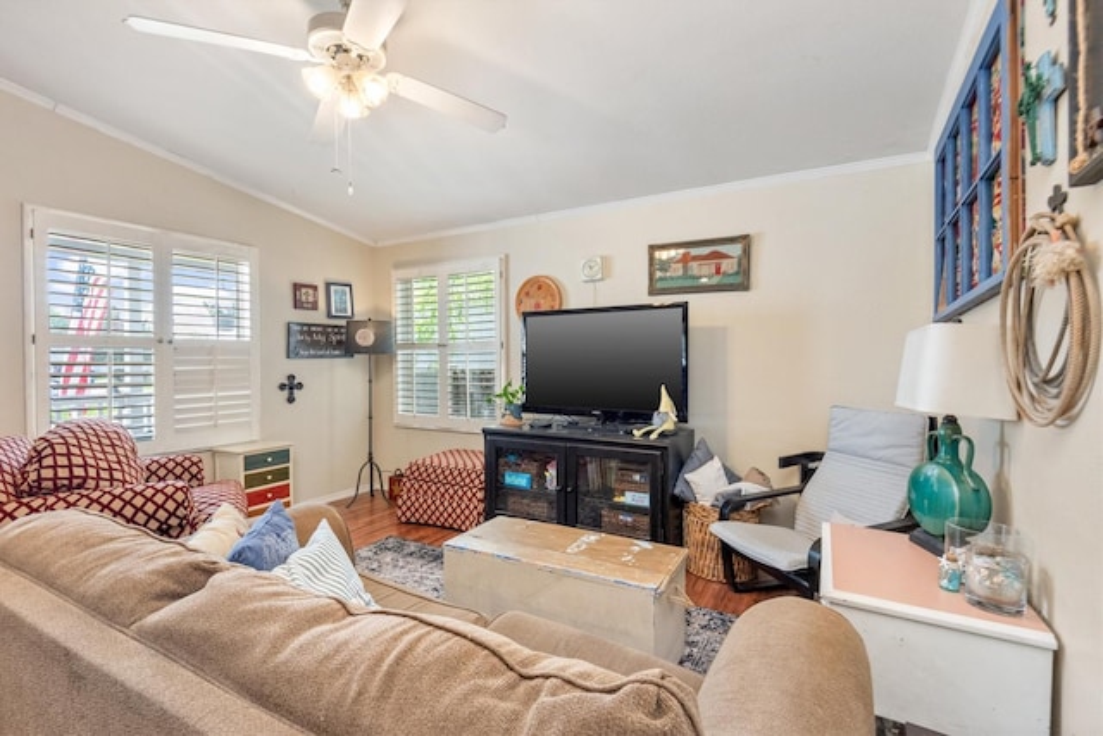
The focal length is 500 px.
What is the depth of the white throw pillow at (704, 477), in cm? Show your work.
Edges: (692, 492), (725, 471)
True size ≈ 23.2 cm
Size in pixels = √((725 - 692)² + (492 - 471)²) = 39 px
Depth = focal length × true size / size in pixels = 500 × 23.2 / 39 = 297.4 cm
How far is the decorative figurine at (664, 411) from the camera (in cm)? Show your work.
Edges: (666, 386), (634, 437)
True size ≈ 37.4 cm
Size in pixels = √((666 - 634)² + (437 - 386)²) = 60 px
Depth = focal length × true size / size in pixels = 500 × 37.4 / 60 = 311.7 cm
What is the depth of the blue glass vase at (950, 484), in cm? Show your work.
Edges: (944, 416), (943, 536)
True size ≈ 36.4 cm
Size in pixels = √((944 - 943)² + (536 - 416)²) = 120 px
Depth = focal length × true size / size in pixels = 500 × 36.4 / 120 = 151.7 cm
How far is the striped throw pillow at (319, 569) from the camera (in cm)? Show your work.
Edges: (308, 540), (377, 607)
True size ≈ 23.3 cm
Size in pixels = √((377 - 308)² + (607 - 540)²) = 96 px
Depth = focal length × true size / size in pixels = 500 × 23.3 / 96 = 121.4 cm
